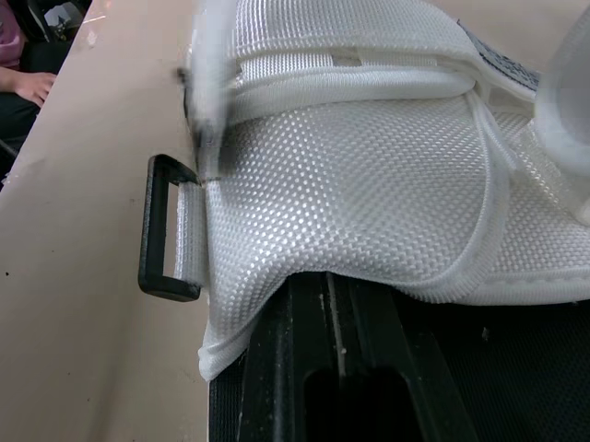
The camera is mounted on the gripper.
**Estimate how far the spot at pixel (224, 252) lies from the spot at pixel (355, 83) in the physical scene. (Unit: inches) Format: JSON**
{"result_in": 1.8}

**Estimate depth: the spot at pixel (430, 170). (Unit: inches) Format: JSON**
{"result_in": 2.8}

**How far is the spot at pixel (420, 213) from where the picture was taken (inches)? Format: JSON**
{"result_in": 2.6}

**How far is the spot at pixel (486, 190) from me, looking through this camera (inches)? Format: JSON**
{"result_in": 2.9}

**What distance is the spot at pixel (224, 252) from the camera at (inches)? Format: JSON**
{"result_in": 2.9}

